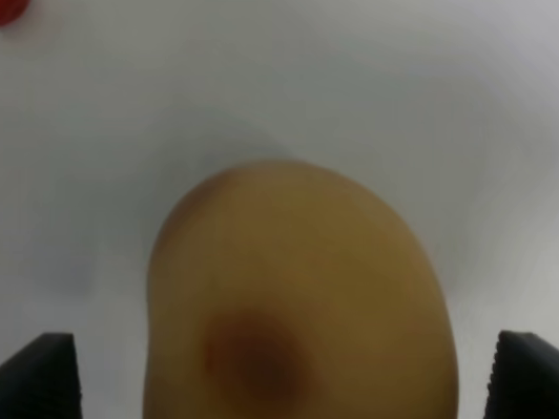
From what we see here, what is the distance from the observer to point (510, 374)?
11.2cm

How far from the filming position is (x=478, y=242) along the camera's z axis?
14.1 centimetres

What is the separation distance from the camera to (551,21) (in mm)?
138

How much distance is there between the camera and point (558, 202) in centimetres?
14.0

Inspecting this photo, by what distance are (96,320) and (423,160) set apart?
8.1 cm

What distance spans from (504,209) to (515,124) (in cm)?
1.8

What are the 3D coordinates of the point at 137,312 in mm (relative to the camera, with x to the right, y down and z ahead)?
(-32, 23, 145)

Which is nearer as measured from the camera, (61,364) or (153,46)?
(61,364)

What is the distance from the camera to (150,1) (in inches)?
5.52

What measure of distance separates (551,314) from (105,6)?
0.387 feet

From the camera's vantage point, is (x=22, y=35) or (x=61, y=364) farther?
(x=22, y=35)

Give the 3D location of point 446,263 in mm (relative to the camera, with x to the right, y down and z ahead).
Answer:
(37, 12, 141)

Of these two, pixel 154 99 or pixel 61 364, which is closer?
pixel 61 364

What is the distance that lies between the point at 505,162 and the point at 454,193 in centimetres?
1.3

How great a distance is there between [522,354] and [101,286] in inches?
3.51

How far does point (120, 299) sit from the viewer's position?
0.145 meters

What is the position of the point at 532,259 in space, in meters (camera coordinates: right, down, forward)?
(0.055, 0.011, 0.141)

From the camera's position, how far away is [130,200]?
0.470ft

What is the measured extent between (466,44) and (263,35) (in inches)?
1.70

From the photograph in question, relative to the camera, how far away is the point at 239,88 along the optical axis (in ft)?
0.462

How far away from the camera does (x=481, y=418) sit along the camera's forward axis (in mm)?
141
